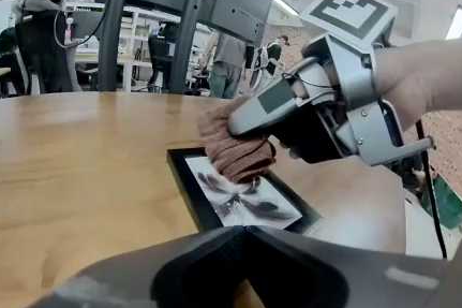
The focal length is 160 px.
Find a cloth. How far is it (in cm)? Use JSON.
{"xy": [239, 159], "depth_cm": 16.4}
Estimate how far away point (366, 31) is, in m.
0.09
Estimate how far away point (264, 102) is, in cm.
13.9
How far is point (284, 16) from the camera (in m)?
3.42
